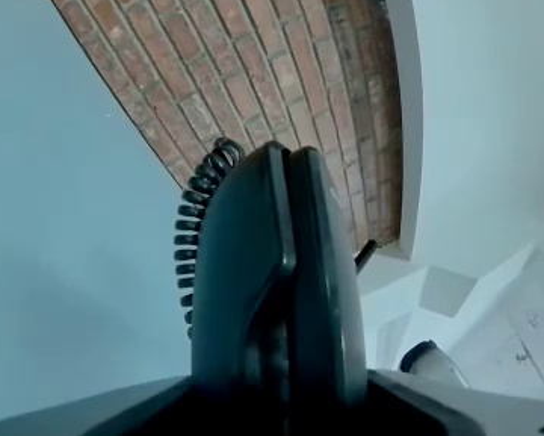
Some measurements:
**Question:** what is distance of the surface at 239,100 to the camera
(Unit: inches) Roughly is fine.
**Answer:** 21in

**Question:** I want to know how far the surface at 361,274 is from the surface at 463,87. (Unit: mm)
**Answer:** 758mm

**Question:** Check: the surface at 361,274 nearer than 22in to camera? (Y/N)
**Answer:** N

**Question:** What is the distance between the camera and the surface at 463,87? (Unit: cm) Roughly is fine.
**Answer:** 46cm

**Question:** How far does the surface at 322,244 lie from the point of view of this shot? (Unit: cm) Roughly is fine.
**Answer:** 8cm

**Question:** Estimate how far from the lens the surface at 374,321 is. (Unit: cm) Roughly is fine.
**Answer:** 100cm

